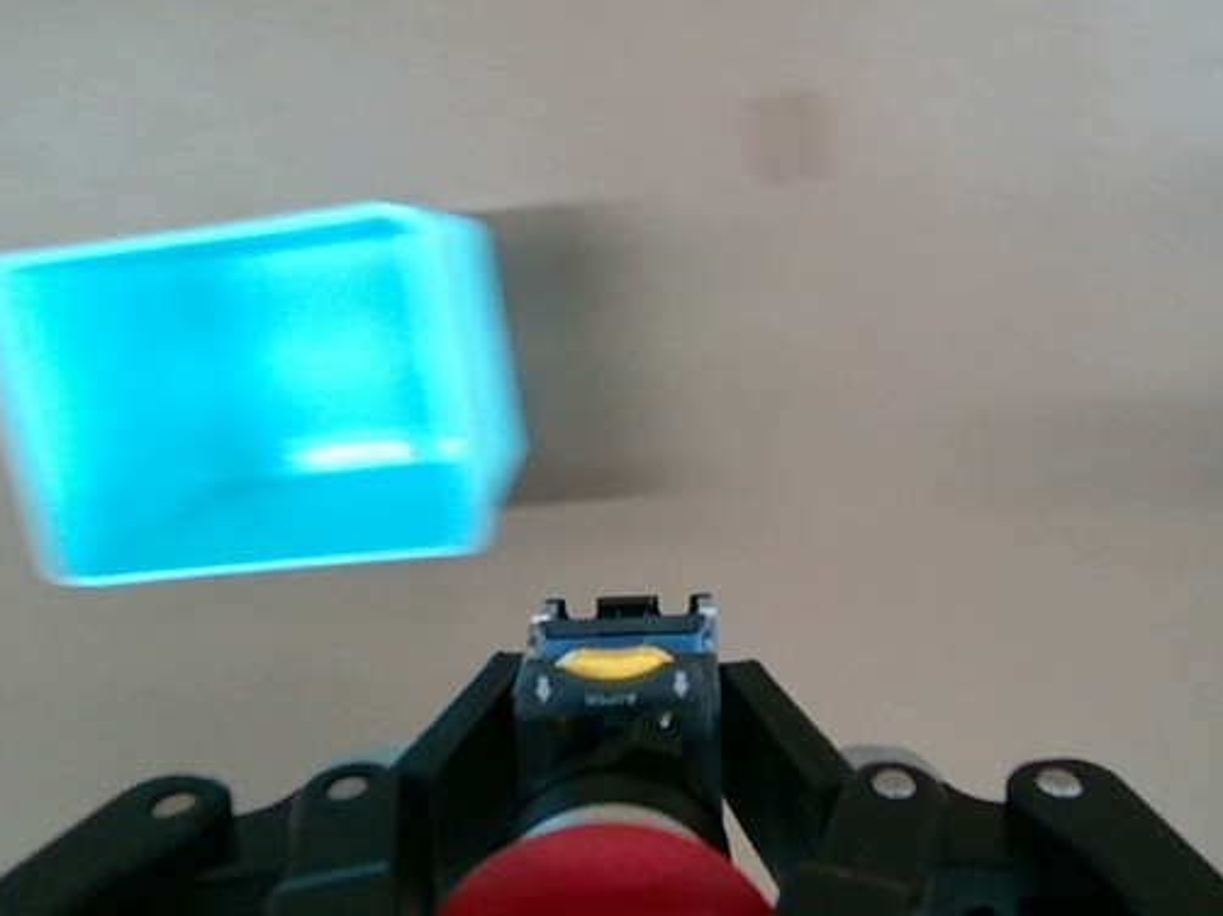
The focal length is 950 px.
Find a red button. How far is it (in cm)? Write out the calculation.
Pixel: (610, 880)
Endpoints: (473, 867), (736, 867)
Apparent size = 736 - 473 = 263 px
Actual size ~ 2.6 cm
Distance = focal length * actual size / apparent size = 950 * 2.6 / 263 = 9.4 cm
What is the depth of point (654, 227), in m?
0.333
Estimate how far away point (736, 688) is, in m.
0.132
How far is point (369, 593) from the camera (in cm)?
37.3
